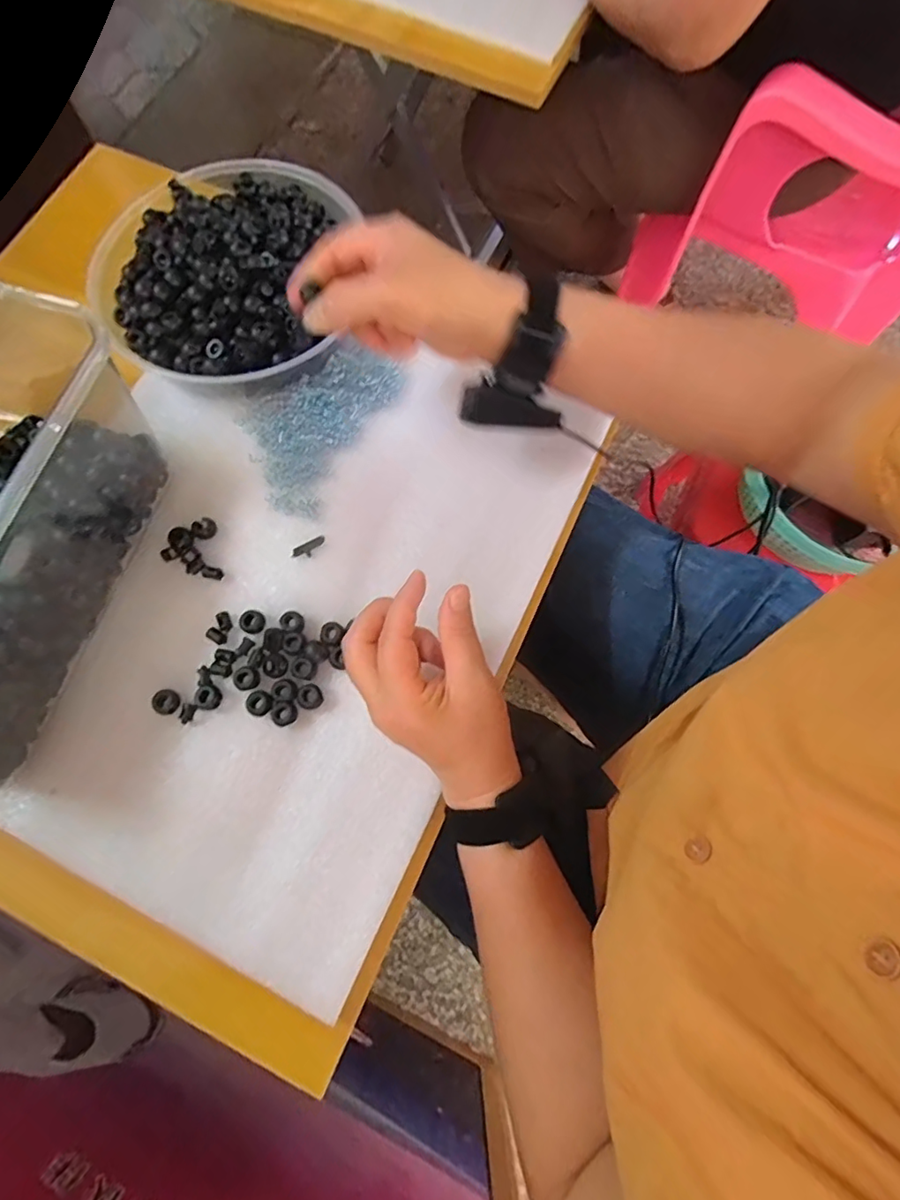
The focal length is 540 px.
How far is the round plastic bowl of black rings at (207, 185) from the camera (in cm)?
45.4
